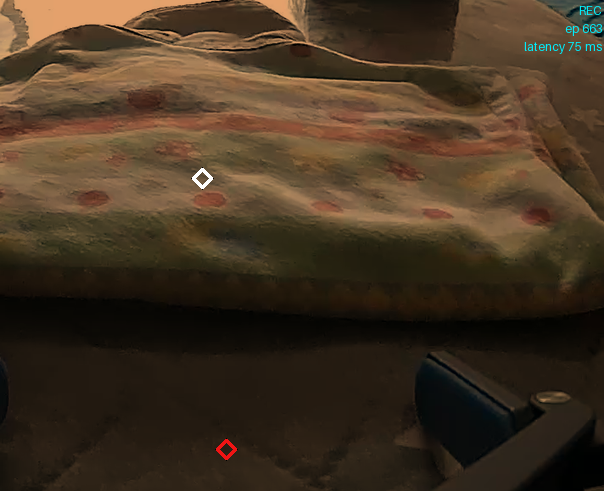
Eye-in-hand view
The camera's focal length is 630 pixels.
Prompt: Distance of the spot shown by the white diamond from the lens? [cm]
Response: 19.9

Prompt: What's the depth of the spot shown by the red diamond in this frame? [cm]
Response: 15.1

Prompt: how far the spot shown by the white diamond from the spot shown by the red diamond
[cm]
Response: 8.8

